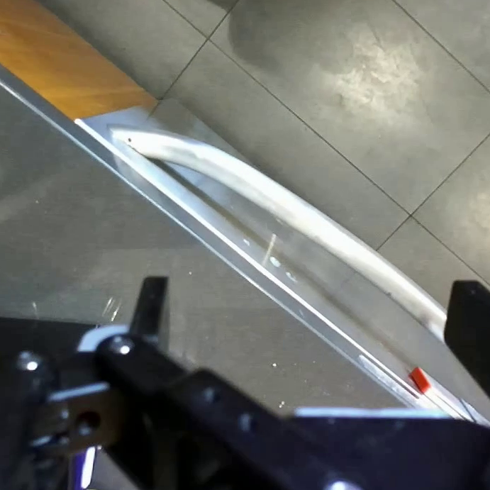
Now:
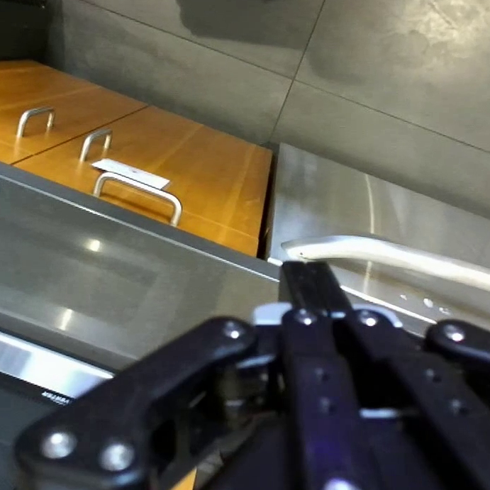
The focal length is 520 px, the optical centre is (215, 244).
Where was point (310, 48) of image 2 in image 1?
[235, 12]
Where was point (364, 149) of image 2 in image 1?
[258, 142]
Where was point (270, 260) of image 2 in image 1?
[82, 125]
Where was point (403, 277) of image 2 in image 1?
[253, 218]
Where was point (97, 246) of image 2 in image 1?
out of view
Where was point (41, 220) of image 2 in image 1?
out of view
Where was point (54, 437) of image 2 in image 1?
on the gripper
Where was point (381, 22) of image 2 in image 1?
[314, 11]
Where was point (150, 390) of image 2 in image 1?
on the gripper
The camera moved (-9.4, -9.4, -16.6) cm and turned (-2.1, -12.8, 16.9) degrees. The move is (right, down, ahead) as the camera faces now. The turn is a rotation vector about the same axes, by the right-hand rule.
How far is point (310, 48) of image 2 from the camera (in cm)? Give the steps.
Same point in image 1: (235, 12)
Lens distortion: small
Without the rotation = (235, 12) rotated by (2.1, 12.8, -16.9) degrees = (279, -29)
Disparity in y = -29 - 48 = -77 px
Pixels from centre = -29 - 244 = -273 px
Depth = (focal length * move down - pixels from centre * move ahead) / disparity = (520 * (-9.4) - (-273) * (-16.6)) / (-77) = (-4888 - 4531.8) / (-77) = -9419.8 / (-77) = 122.3 cm
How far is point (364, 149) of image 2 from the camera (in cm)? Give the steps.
Same point in image 1: (258, 142)
Lens distortion: small
Without the rotation = (258, 142) rotated by (2.1, 12.8, -16.9) degrees = (342, 92)
Disparity in y = 92 - 149 = -57 px
Pixels from centre = 92 - 244 = -152 px
Depth = (focal length * move down - pixels from centre * move ahead) / disparity = (520 * (-9.4) - (-152) * (-16.6)) / (-57) = (-4888 - 2523.2) / (-57) = -7411.2 / (-57) = 130.0 cm
